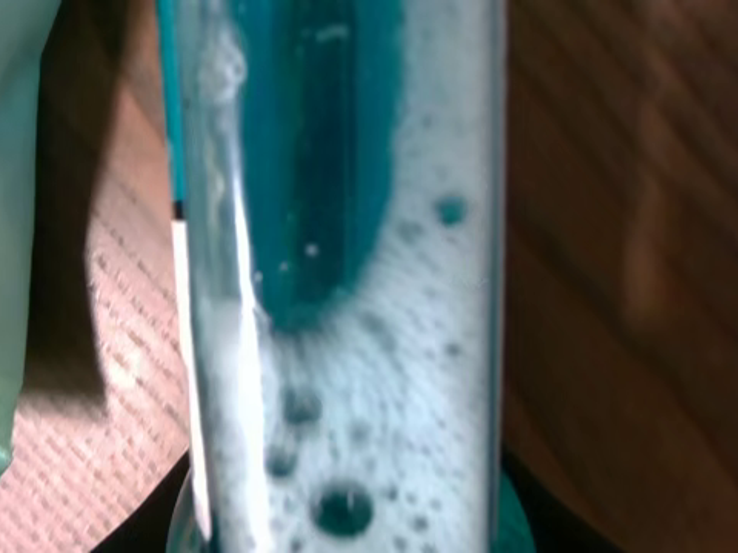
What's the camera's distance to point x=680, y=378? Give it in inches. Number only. 3.8
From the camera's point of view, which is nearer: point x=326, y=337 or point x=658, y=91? point x=326, y=337
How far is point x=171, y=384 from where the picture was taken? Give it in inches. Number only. 3.9
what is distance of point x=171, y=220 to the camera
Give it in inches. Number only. 3.7
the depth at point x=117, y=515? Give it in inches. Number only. 4.0
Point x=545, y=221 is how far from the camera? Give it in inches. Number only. 3.7
